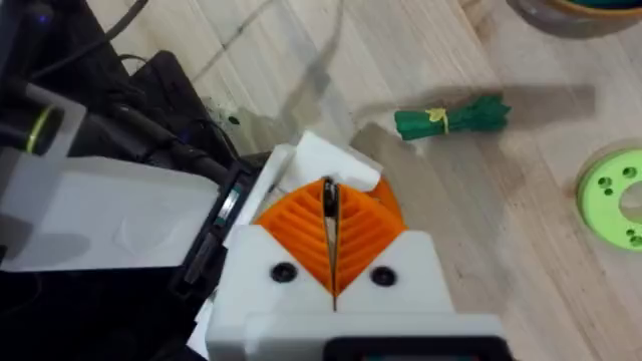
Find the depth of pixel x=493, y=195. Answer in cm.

35.7 cm

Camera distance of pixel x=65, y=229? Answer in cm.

16.5 cm

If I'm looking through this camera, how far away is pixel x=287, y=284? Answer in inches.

4.4 in

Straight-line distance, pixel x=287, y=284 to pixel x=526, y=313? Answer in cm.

35.3 cm

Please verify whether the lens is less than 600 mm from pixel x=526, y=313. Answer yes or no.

Yes

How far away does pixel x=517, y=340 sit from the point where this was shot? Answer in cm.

37.7 cm

